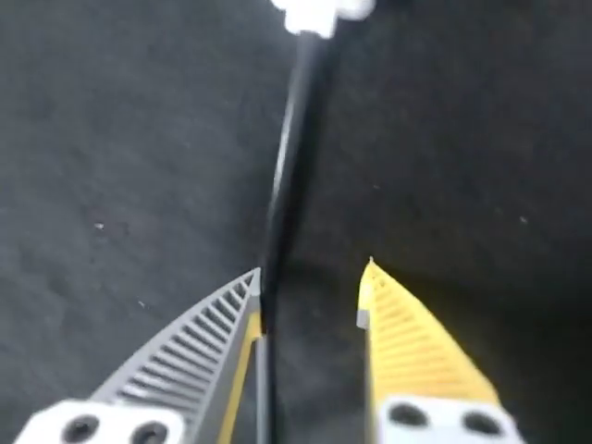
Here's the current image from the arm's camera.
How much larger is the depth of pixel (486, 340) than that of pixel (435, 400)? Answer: 0.051 m
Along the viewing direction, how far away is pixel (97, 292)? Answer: 0.141 m
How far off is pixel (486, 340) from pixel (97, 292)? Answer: 0.124 m
